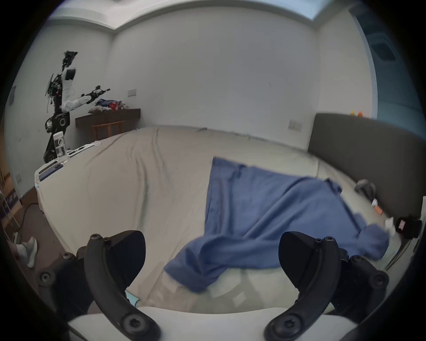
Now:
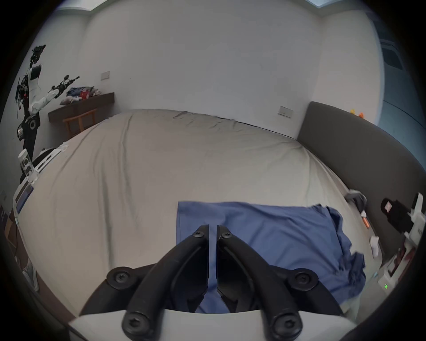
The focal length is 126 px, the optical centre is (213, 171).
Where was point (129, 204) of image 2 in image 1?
[166, 174]
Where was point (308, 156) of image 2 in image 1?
[317, 160]
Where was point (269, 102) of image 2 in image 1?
[279, 117]
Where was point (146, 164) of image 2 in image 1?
[178, 155]
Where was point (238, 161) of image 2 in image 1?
[254, 158]
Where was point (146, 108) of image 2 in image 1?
[170, 124]
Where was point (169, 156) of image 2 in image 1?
[197, 152]
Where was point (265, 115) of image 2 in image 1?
[277, 129]
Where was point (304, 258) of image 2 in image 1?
[320, 219]
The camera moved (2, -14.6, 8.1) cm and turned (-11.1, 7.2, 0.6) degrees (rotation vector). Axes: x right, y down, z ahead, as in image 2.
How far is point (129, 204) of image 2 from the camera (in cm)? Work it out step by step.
Same point in image 1: (166, 174)
Lens distortion: too large to triangulate
Estimated depth ≈ 27.0 cm
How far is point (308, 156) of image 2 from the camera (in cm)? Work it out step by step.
Same point in image 1: (317, 160)
Lens distortion: too large to triangulate
Estimated depth ≈ 81.3 cm
